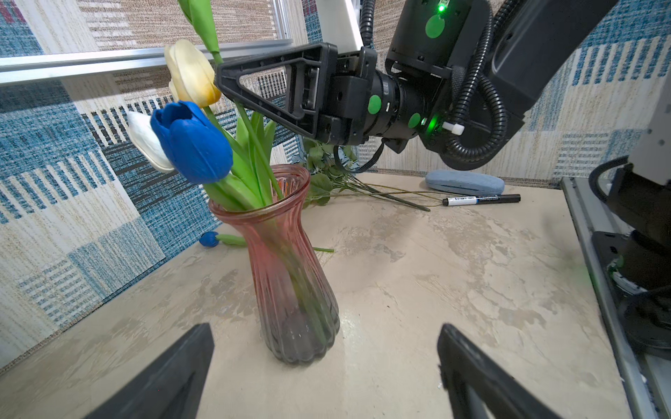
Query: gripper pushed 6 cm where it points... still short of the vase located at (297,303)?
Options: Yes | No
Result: Yes
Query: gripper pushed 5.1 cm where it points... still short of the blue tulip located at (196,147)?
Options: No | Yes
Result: Yes
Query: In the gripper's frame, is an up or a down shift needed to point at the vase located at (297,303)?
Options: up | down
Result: down
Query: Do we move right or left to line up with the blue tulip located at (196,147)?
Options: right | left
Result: left
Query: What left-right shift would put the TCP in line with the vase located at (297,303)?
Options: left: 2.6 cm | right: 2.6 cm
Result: left: 2.6 cm
